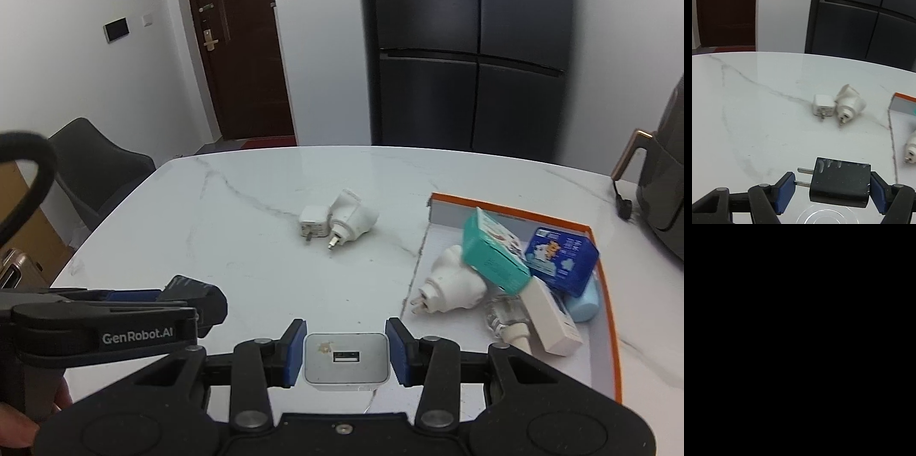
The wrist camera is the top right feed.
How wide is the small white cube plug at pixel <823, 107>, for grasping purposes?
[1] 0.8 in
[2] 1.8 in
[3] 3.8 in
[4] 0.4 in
[2] 1.8 in
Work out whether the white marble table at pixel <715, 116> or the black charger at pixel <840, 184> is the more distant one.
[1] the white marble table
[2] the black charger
[1] the white marble table
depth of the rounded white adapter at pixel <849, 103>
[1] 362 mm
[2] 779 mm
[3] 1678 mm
[1] 362 mm
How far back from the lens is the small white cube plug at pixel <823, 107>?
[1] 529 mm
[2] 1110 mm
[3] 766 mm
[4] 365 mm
[4] 365 mm
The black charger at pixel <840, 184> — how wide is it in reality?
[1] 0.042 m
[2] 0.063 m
[1] 0.042 m
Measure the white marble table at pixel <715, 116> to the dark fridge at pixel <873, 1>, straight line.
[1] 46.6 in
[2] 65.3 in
[1] 46.6 in
